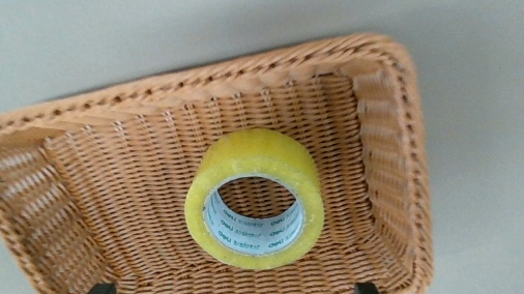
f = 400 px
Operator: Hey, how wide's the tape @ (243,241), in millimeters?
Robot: 102 mm.
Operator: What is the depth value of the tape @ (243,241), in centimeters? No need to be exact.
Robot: 34 cm.
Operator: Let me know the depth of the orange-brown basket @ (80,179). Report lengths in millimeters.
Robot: 366 mm.
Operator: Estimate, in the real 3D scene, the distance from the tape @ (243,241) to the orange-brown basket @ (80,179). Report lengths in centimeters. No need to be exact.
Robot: 16 cm.
